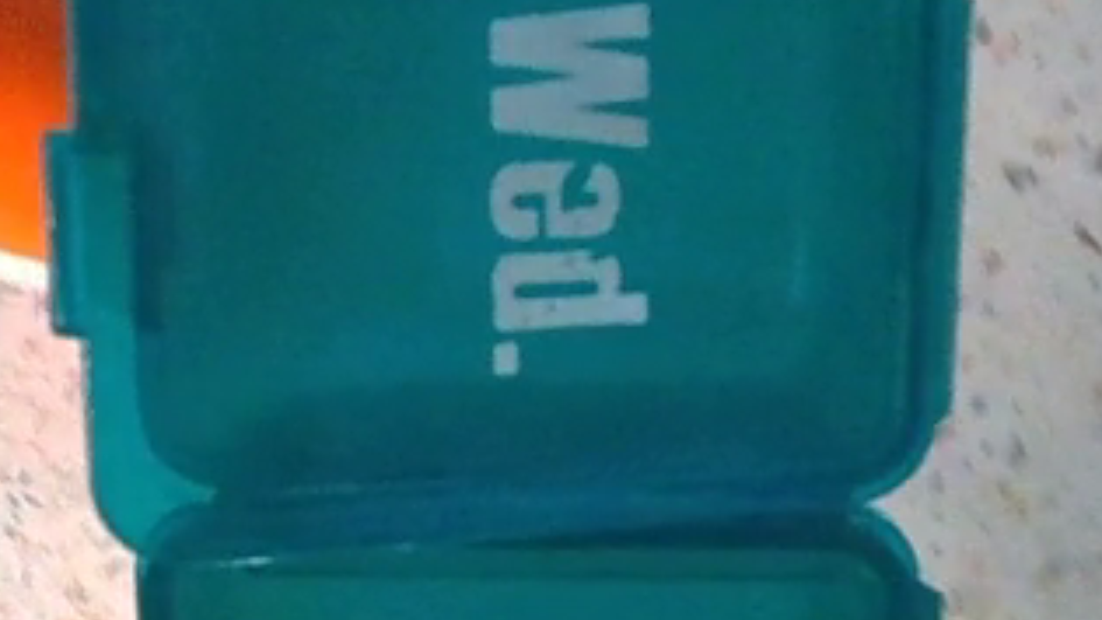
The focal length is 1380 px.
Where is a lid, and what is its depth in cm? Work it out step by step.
Location: (495, 190)
Opposite edges: (53, 185), (951, 224)
Size in pixels = sqrt((951 - 53)**2 + (224 - 185)**2) = 899 px
True size ~ 4.4 cm
Depth = focal length * true size / size in pixels = 1380 * 4.4 / 899 = 6.8 cm
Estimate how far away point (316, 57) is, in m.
0.065
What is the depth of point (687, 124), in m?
0.066
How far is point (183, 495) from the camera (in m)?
0.069
